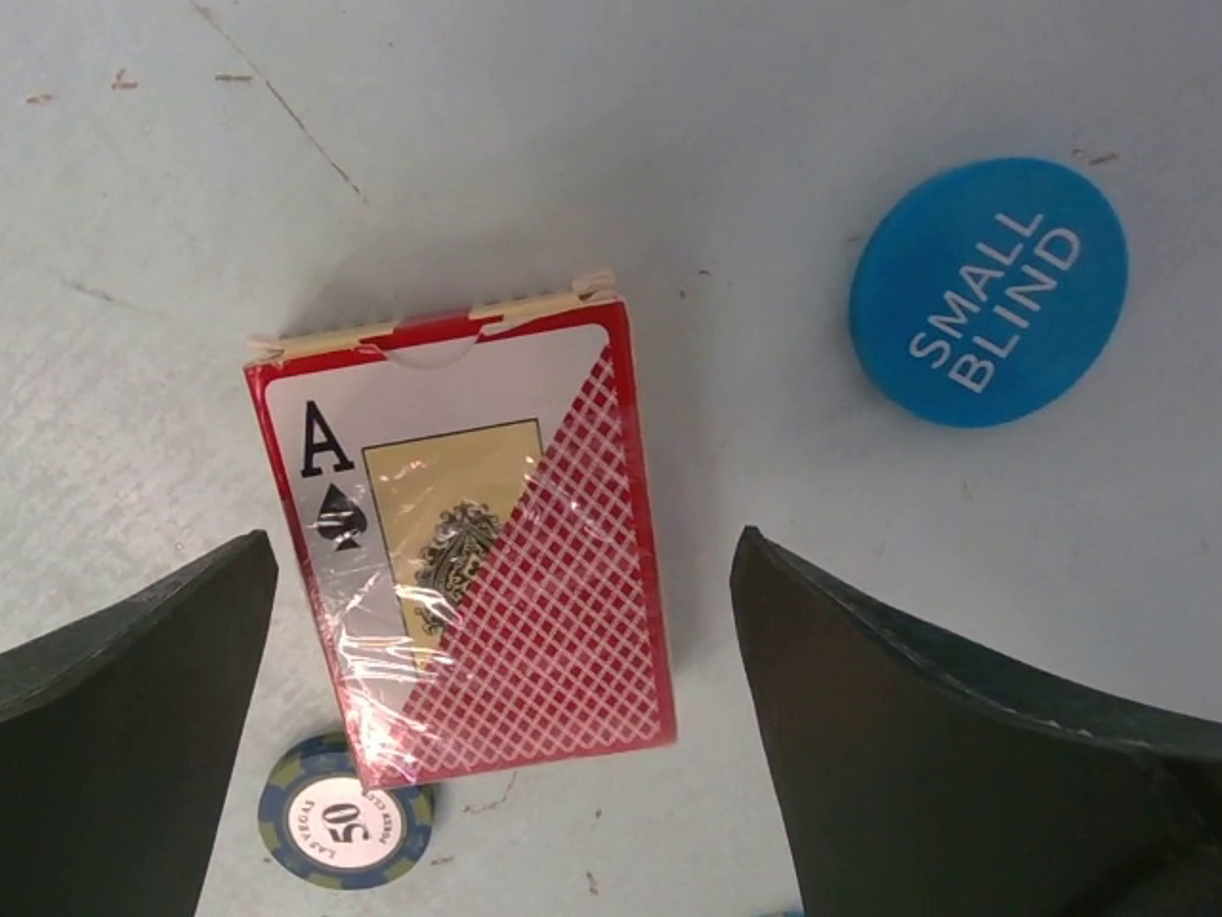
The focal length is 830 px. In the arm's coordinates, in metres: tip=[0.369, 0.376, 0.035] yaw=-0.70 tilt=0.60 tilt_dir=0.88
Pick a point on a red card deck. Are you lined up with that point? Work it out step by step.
Red card deck: at (455, 516)
Going straight down, the gripper lands at: (498, 552)
Gap right in the image ≈ -0.008 m
Gap up in the image ≈ 0.008 m
Image right, in the arm's axes = (cos(yaw), sin(yaw)) = (cos(-0.70), sin(-0.70)) = (0.765, -0.644)
Image up, in the arm's axes = (-sin(yaw), cos(yaw)) = (0.644, 0.765)
Move = gap right × image right + gap up × image up = -0.008 × (0.765, -0.644) + 0.008 × (0.644, 0.765) = (-0.001, 0.011) m
Target = tip + move = (0.369, 0.376) + (-0.001, 0.011) = (0.368, 0.387) m
Length of the move = √((-0.001)² + 0.011²) = 0.011 m
Lined up (within 0.02 m)? 0.011 < 0.02, so yes
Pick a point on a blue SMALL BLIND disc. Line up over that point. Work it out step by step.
Blue SMALL BLIND disc: at (990, 287)
Going straight down, the gripper lands at: (498, 552)
Gap right in the image ≈ 0.090 m
Gap up in the image ≈ 0.047 m
Image right, in the arm's axes = (cos(yaw), sin(yaw)) = (cos(-0.70), sin(-0.70)) = (0.765, -0.644)
Image up, in the arm's axes = (-sin(yaw), cos(yaw)) = (0.644, 0.765)
Move = gap right × image right + gap up × image up = 0.090 × (0.765, -0.644) + 0.047 × (0.644, 0.765) = (0.099, -0.022) m
Target = tip + move = (0.369, 0.376) + (0.099, -0.022) = (0.468, 0.354) m
Length of the move = √(0.099² + (-0.022)²) = 0.101 m
Lined up to begin with (within 0.02 m)? 0.101 ≥ 0.02, so no
